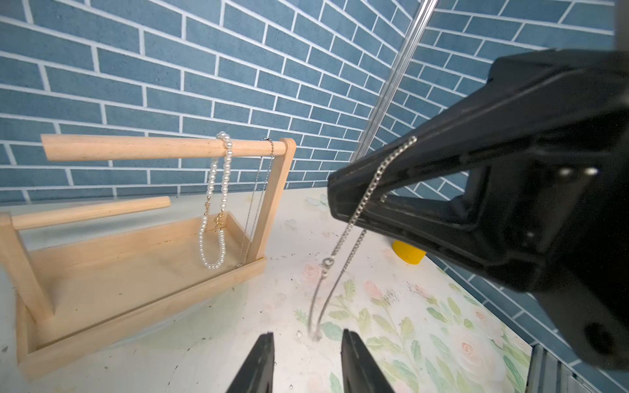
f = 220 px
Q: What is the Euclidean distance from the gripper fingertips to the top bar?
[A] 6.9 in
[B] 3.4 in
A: [A] 6.9 in
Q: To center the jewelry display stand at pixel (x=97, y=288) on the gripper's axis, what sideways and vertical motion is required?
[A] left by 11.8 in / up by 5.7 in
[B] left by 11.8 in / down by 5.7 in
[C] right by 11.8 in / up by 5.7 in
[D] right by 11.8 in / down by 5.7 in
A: [B] left by 11.8 in / down by 5.7 in
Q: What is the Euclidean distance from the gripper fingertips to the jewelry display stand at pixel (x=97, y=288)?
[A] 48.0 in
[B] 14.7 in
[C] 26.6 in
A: [B] 14.7 in
